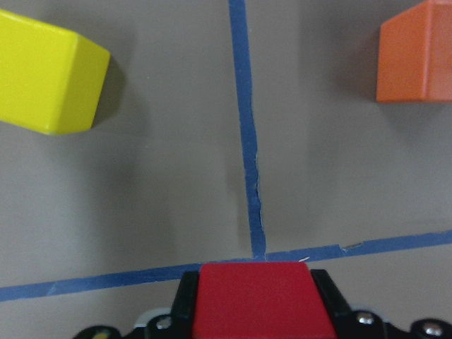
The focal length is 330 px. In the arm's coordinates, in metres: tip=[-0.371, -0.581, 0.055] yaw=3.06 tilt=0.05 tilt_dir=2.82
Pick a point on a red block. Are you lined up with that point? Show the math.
Red block: pixel (256, 300)
Going straight down, the gripper lands at: (242, 245)
Offset right in the image ~ -0.004 m
Offset up in the image ~ 0.017 m, after correcting for the viewing angle (in raw pixels, the point is below the landing spot)
Image right, in the arm's axes = (cos(yaw), sin(yaw)) = (cos(3.06), sin(3.06)) = (-0.997, 0.082)
Image up, in the arm's axes = (-sin(yaw), cos(yaw)) = (-0.082, -0.997)
Move = offset right * image right + offset up * image up = -0.004 * (-0.997, 0.082) + 0.017 * (-0.082, -0.997) = (0.003, -0.017) m
Target = tip + move = (-0.371, -0.581) + (0.003, -0.017) = (-0.368, -0.598) m
Length of the move = sqrt(0.003**2 + (-0.017)**2) = 0.017 m
Lined up (within 0.02 m)? 0.017 < 0.02, so yes
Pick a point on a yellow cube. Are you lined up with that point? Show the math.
Yellow cube: pixel (52, 68)
Going straight down, the gripper lands at: (242, 245)
Offset right in the image ~ -0.090 m
Offset up in the image ~ 0.106 m
Image right, in the arm's axes = (cos(yaw), sin(yaw)) = (cos(3.06), sin(3.06)) = (-0.997, 0.082)
Image up, in the arm's axes = (-sin(yaw), cos(yaw)) = (-0.082, -0.997)
Move = offset right * image right + offset up * image up = -0.090 * (-0.997, 0.082) + 0.106 * (-0.082, -0.997) = (0.081, -0.113) m
Target = tip + move = (-0.371, -0.581) + (0.081, -0.113) = (-0.290, -0.694) m
Length of the move = sqrt(0.081**2 + (-0.113)**2) = 0.139 m
Lined up (within 0.02 m)? 0.139 >= 0.02, so no
